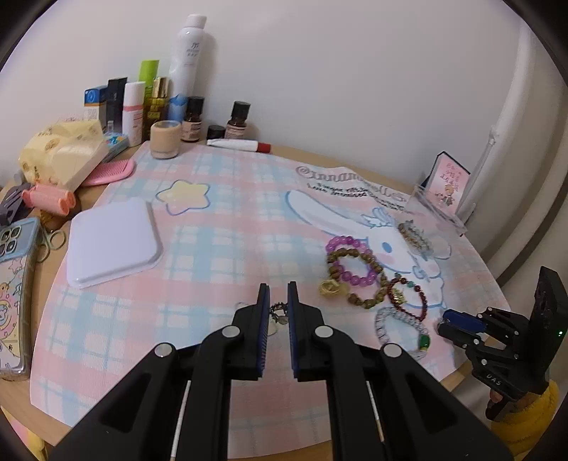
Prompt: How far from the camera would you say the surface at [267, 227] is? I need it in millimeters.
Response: 228 millimeters

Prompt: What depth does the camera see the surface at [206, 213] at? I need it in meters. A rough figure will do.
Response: 0.21 meters

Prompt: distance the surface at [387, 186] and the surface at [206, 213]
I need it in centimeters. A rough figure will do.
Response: 45 centimeters

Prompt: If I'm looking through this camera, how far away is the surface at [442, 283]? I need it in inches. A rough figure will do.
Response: 10 inches

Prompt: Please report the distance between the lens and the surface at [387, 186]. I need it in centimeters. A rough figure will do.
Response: 49 centimeters

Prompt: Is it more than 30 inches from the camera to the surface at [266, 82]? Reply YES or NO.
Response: NO

